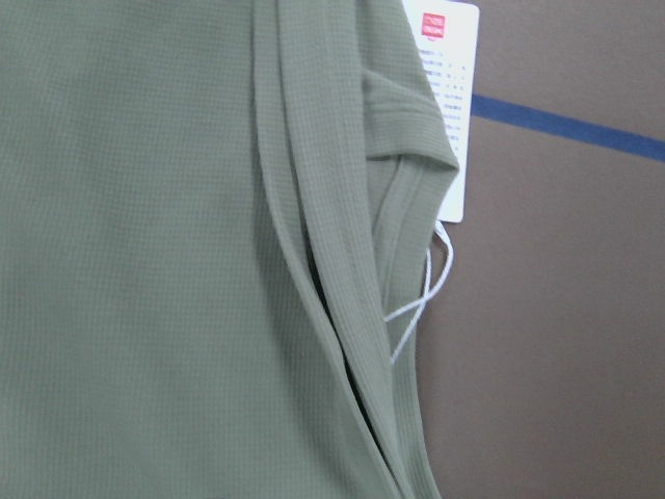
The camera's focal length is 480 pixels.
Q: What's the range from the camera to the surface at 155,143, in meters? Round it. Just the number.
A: 0.19
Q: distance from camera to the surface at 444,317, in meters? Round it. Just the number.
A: 0.21
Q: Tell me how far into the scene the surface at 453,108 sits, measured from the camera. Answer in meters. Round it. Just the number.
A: 0.22
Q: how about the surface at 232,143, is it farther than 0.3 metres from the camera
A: no
